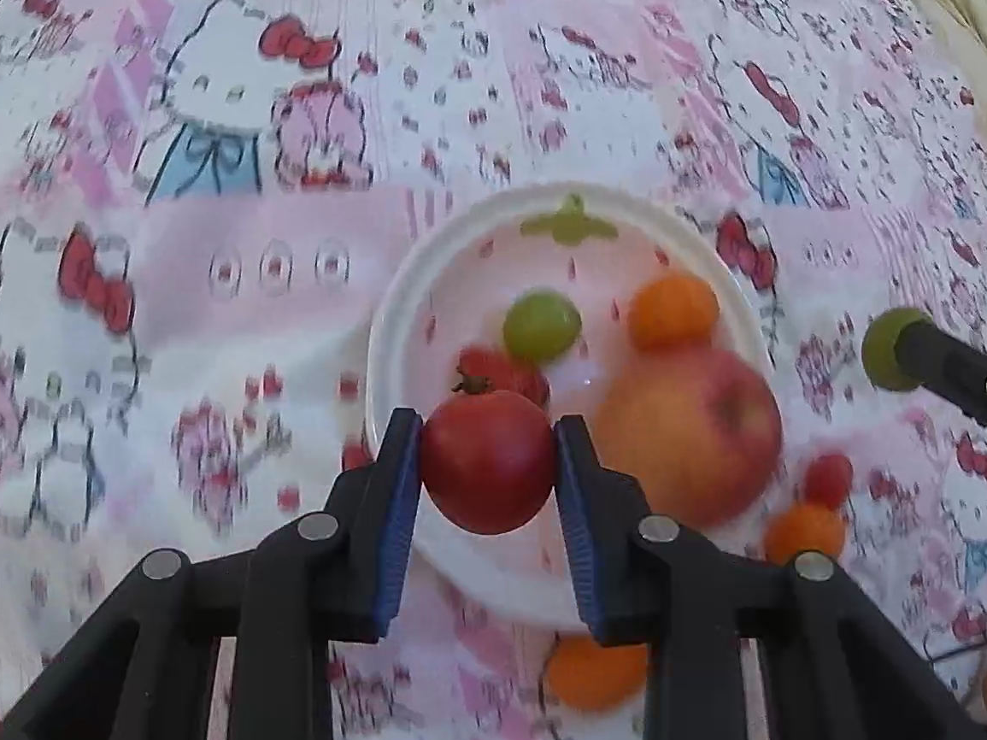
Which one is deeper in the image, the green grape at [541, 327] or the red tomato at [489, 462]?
The green grape is the farther one.
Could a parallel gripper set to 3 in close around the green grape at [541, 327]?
Yep
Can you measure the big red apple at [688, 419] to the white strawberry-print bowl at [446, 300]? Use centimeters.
approx 10.9 cm
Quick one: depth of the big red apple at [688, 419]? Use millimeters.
Around 173 mm.
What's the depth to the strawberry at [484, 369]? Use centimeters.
21.0 cm, roughly.
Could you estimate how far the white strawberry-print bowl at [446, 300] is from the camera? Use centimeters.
About 22.1 cm.
